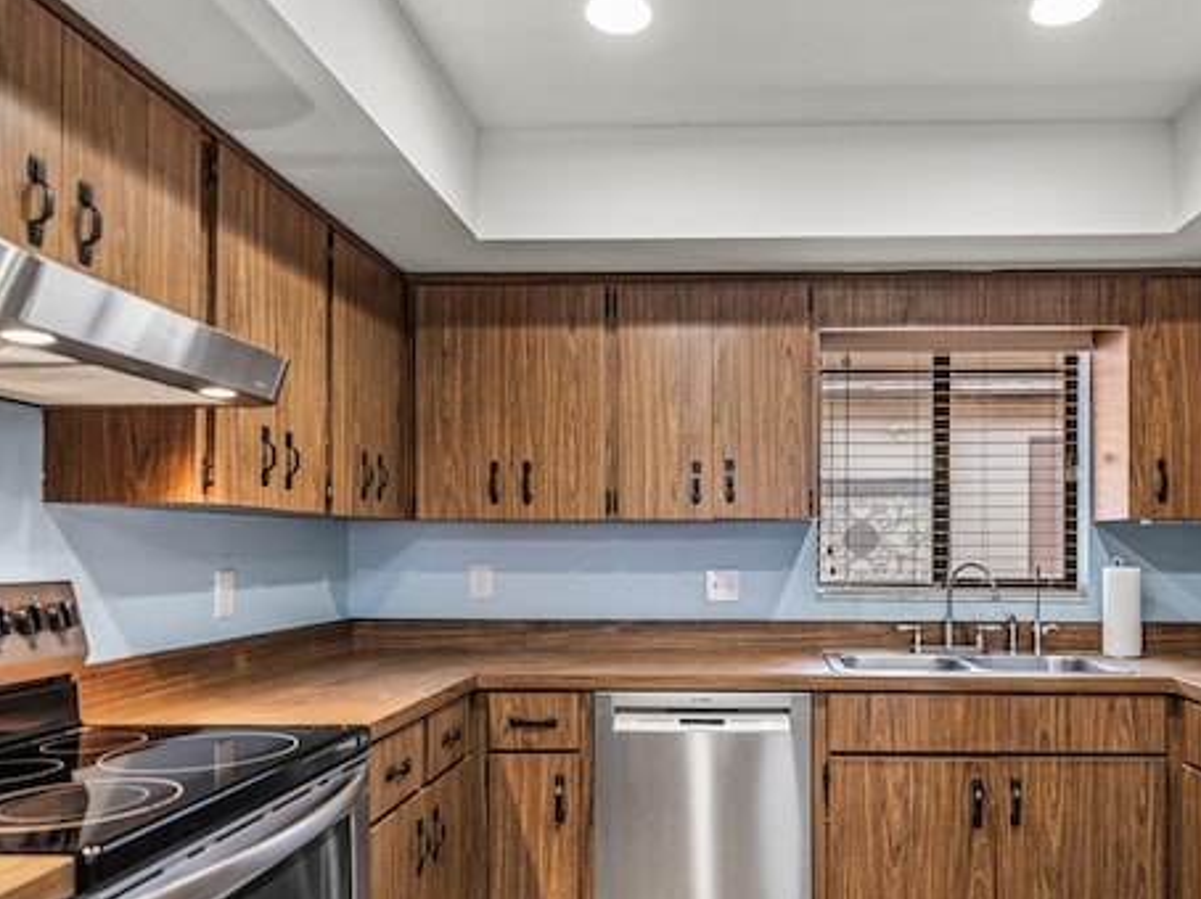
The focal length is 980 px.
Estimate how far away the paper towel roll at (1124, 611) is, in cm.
317.6
